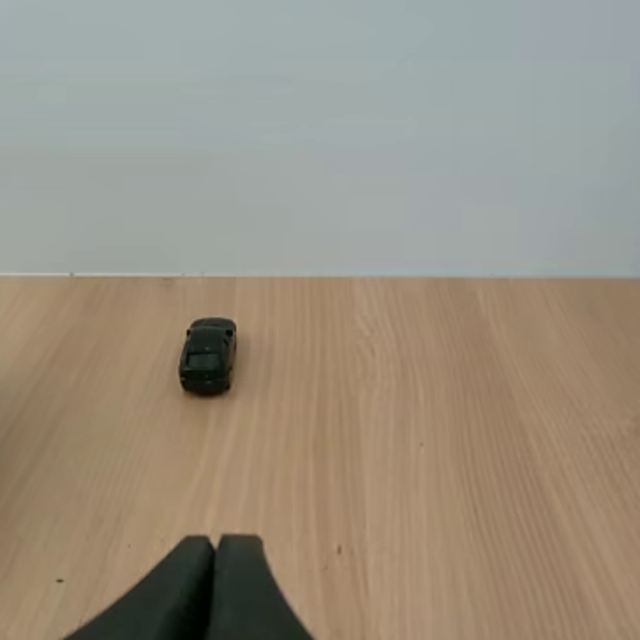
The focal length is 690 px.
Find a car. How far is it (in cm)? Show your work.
Position in the image: (208, 355)
Edges: (182, 356), (235, 356)
Size in pixels = 235 − 182 = 53 px
True size ≈ 2.8 cm
Distance = focal length × true size / size in pixels = 690 × 2.8 / 53 = 36.5 cm
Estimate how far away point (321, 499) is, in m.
0.306
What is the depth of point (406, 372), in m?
0.389
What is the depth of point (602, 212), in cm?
45.5
